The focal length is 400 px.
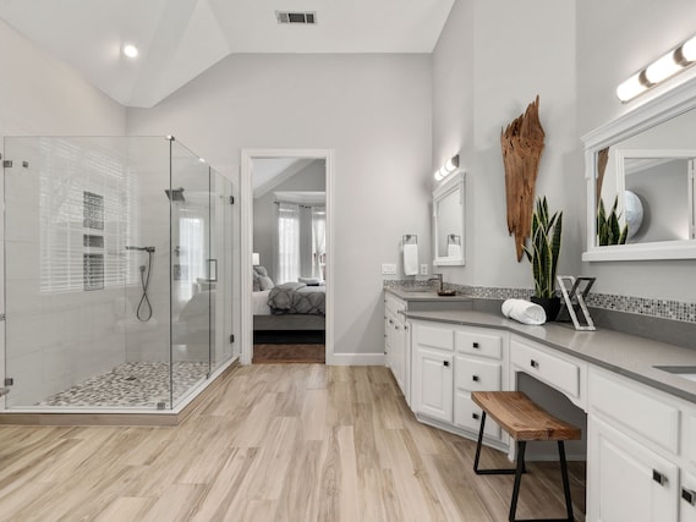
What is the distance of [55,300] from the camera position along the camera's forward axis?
9.72 ft

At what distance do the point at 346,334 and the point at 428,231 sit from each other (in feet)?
4.63

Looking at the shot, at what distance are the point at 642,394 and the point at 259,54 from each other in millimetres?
4415

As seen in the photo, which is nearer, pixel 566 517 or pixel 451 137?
pixel 566 517

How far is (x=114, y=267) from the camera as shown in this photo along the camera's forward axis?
3.15 meters

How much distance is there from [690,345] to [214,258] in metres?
3.50

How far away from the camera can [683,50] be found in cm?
165

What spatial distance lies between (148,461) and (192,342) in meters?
1.28

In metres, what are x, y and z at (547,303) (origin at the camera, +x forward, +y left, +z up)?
(2.36, -1.19, -0.25)

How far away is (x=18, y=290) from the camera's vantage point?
2.74 m

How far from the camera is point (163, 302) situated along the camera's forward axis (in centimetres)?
309

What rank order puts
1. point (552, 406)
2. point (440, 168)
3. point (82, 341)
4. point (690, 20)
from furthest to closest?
1. point (440, 168)
2. point (82, 341)
3. point (552, 406)
4. point (690, 20)

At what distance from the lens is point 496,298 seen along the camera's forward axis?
2.80 metres

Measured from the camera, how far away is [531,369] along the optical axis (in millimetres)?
1992

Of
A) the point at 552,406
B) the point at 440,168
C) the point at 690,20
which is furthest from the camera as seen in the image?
the point at 440,168

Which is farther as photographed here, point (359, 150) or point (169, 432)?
point (359, 150)

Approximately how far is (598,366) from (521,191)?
146cm

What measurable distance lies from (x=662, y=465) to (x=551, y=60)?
2.46 m

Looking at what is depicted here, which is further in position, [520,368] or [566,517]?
[520,368]

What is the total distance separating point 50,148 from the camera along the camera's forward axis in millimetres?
2879

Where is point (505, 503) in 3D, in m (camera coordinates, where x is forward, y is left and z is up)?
(1.83, -0.73, -1.12)

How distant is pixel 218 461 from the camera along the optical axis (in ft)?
7.22

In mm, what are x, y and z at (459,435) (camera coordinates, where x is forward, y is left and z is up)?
(2531, -710, -1116)
